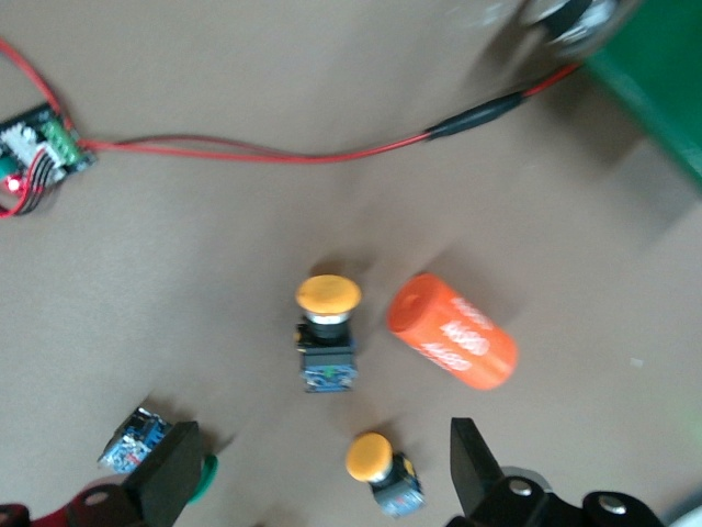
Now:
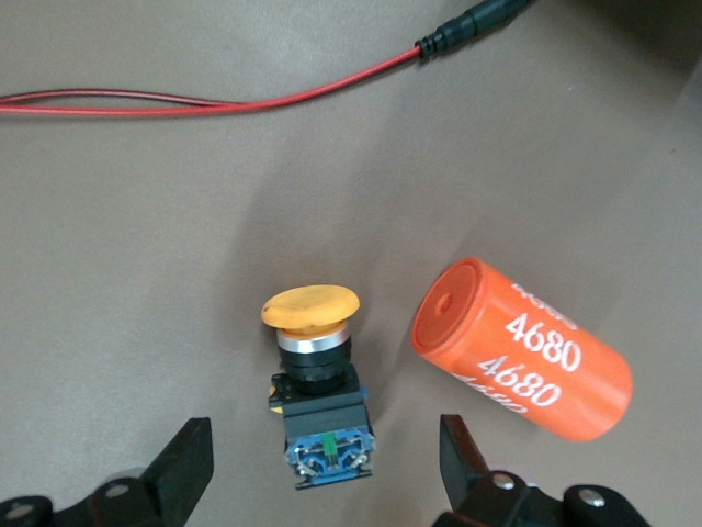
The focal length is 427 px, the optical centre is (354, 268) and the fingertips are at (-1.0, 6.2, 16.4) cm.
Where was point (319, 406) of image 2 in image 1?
[325, 351]
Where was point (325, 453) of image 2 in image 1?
[325, 376]
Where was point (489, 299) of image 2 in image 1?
[438, 309]
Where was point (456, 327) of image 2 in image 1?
[415, 320]
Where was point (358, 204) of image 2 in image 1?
[367, 228]
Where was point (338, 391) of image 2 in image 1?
[338, 344]
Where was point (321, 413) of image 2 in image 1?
[326, 355]
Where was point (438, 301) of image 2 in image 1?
[406, 297]
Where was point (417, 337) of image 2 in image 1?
[390, 319]
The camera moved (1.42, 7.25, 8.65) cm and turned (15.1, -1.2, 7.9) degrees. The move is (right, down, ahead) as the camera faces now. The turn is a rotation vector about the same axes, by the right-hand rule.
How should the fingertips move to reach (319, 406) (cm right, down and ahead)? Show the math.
In image 1: (325, 351)
Lens distortion: small
With the camera's turn undone = (325, 351) rotated by (-15.1, 1.2, -7.9) degrees = (353, 480)
Shift in y = 480 - 406 = 74 px
Pixels from centre = 480 - 268 = 212 px
Depth = (focal length · move down - pixels from centre · move ahead) / shift = (427 · 7.25 - 212 · 8.65) / 74 = (3095.75 - 1833.8) / 74 = 1261.95 / 74 = 17.1 cm
Right of the camera = (x - centre x) · depth / focal length = (319 - 354) · 17.1 / 427 = -1.4 cm
Down from the camera = (y - centre y) · depth / focal length = (406 - 268) · 17.1 / 427 = 5.5 cm
Offset = (right, down, depth) - fingertips = (-1.4, 5.5, 17.1) - (-1.0, 6.2, 16.4) = (-0.4, -0.7, 0.7) cm
Is that point where the fingertips would close? maybe
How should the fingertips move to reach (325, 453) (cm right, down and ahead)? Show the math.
In image 1: (325, 376)
Lens distortion: small
With the camera's turn undone = (325, 376) rotated by (-15.1, 1.2, -7.9) degrees = (356, 510)
Shift in y = 510 - 453 = 57 px
Pixels from centre = 510 - 268 = 242 px
Depth = (focal length · move down - pixels from centre · move ahead) / shift = (427 · 7.25 - 242 · 8.65) / 57 = (3095.75 - 2093.3) / 57 = 1002.45 / 57 = 17.6 cm
Right of the camera = (x - centre x) · depth / focal length = (325 - 354) · 17.6 / 427 = -1.2 cm
Down from the camera = (y - centre y) · depth / focal length = (453 - 268) · 17.6 / 427 = 7.6 cm
Offset = (right, down, depth) - fingertips = (-1.2, 7.6, 17.6) - (-1.0, 6.2, 16.4) = (-0.2, 1.4, 1.2) cm
Is that point where the fingertips would close? maybe
